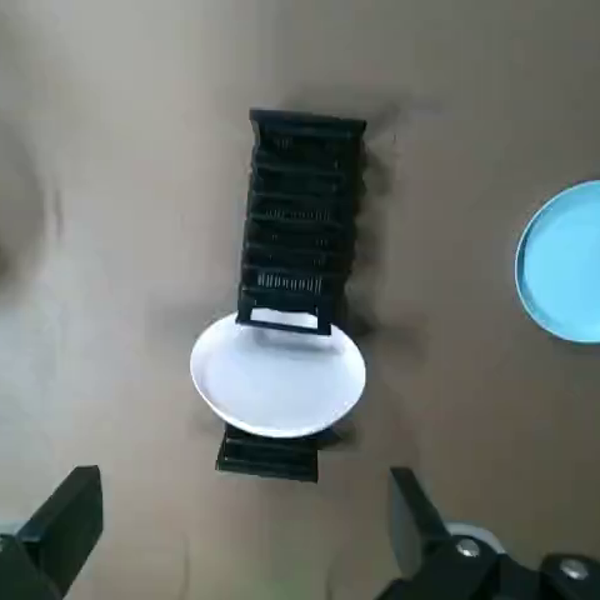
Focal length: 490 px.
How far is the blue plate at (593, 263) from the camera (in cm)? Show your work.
Actual span ~ 18.6 cm
Edge pixels: (593, 181), (593, 341)
Apparent span = 341 - 181 = 160 px
Depth = focal length * actual span / apparent span = 490 * 18.6 / 160 = 57.0 cm
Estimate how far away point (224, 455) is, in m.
0.560
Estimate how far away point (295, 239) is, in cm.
54.7
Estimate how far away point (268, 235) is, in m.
0.548
